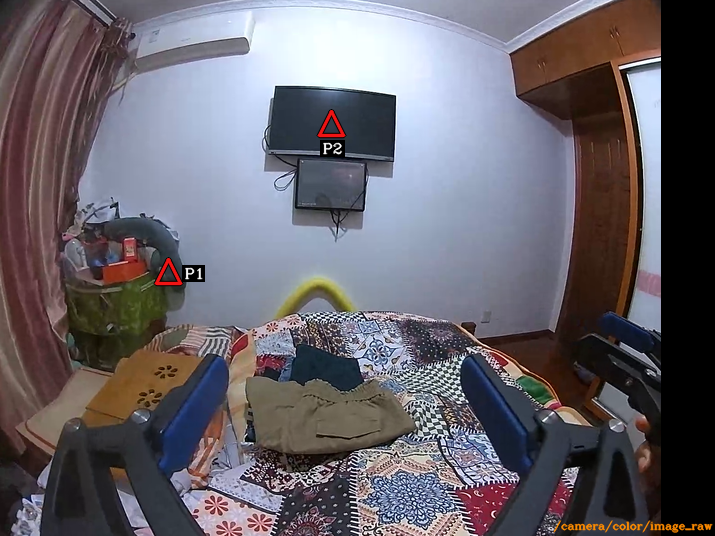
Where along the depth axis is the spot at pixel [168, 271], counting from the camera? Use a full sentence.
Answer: The spot at pixel [168, 271] lies at roughly 4.9 ft from the camera.
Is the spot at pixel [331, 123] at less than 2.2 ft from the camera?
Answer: No
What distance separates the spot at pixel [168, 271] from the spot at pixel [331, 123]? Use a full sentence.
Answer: The segment joining the spot at pixel [168, 271] and the spot at pixel [331, 123] has a length of 4.2 ft.
